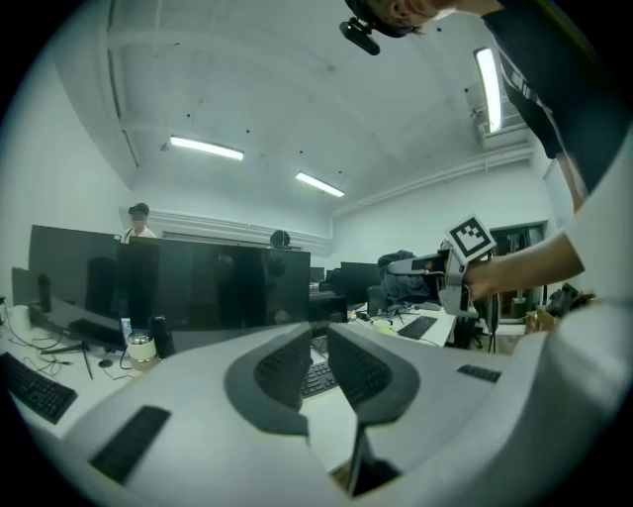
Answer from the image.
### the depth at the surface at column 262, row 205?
About 333.6 cm

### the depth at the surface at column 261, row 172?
About 301.5 cm

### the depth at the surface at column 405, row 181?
About 285.4 cm

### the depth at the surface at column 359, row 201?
About 376.5 cm

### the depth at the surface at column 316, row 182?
About 271.1 cm

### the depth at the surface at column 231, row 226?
About 296.1 cm

